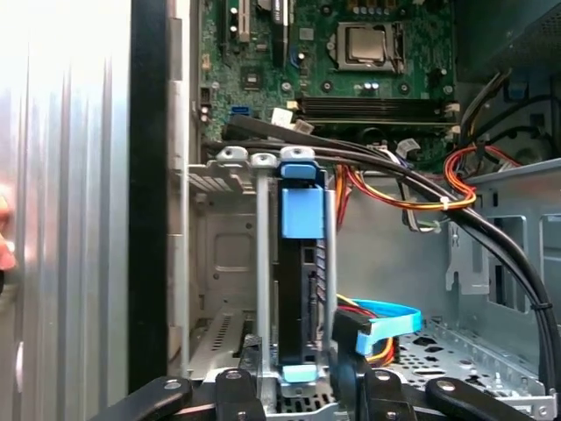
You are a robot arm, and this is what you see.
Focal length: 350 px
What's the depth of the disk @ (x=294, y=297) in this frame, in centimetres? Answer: 18.4 centimetres
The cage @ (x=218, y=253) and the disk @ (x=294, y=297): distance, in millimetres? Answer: 162 millimetres
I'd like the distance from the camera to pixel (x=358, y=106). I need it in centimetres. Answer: 32.2 centimetres
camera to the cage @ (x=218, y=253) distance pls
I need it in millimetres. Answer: 332 millimetres
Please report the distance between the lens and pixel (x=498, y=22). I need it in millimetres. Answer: 282 millimetres
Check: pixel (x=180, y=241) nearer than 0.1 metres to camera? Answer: nope
